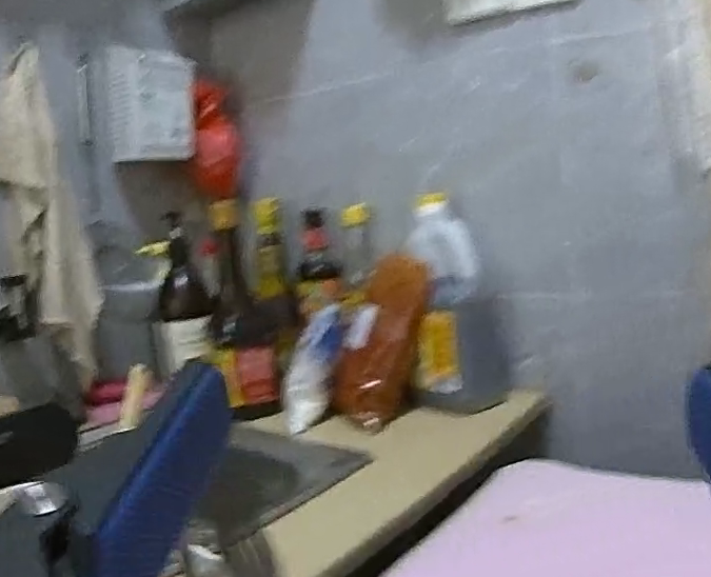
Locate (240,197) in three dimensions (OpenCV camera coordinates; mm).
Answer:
(-187, -143, 1034)

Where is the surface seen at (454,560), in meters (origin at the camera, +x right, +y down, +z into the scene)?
(0.064, 0.197, 0.434)

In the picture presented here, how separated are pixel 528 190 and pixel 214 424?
67.5 centimetres

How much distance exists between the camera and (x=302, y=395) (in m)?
0.749

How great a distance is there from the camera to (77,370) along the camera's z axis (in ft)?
2.618

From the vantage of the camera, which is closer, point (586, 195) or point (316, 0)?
point (586, 195)

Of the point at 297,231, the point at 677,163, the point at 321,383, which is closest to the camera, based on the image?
the point at 677,163

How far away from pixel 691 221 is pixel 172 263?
0.652 meters

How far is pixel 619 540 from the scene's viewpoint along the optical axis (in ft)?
1.335

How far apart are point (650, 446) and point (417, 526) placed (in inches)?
13.00

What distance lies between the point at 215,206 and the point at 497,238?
34.6 centimetres

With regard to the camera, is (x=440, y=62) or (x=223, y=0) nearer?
(x=440, y=62)

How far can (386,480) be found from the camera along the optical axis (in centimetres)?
58.7

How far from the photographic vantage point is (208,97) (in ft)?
3.074

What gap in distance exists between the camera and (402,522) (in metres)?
0.519

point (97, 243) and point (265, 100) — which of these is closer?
point (97, 243)

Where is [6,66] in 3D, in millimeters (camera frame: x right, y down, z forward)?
(-477, -271, 740)

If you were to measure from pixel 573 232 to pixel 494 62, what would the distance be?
22.4cm

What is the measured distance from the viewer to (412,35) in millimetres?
788

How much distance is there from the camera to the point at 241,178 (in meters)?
1.027

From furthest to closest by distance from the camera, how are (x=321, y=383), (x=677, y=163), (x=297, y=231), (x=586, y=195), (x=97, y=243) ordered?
1. (x=297, y=231)
2. (x=97, y=243)
3. (x=321, y=383)
4. (x=586, y=195)
5. (x=677, y=163)

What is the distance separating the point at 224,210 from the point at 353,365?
24.3cm

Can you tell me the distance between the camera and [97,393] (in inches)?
32.58
